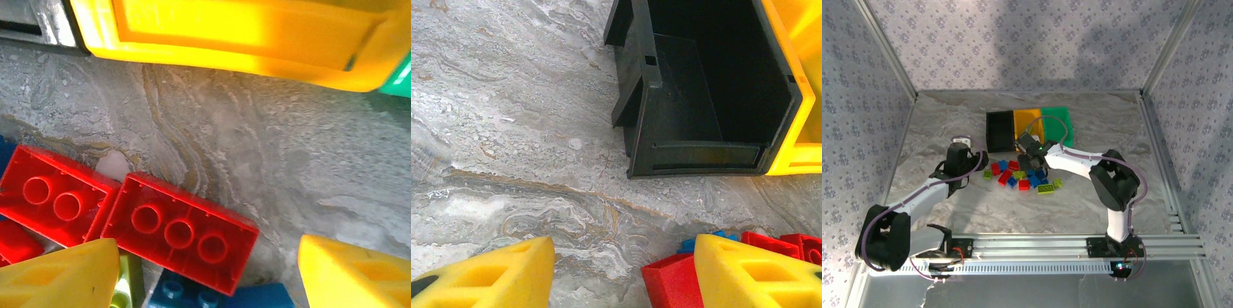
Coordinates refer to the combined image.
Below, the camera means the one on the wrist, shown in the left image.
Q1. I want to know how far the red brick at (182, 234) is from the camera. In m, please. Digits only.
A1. 0.116

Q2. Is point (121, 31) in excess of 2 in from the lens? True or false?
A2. True

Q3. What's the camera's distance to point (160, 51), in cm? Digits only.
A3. 9.9

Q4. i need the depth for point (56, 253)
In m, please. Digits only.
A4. 0.077

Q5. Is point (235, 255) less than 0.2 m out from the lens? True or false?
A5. True

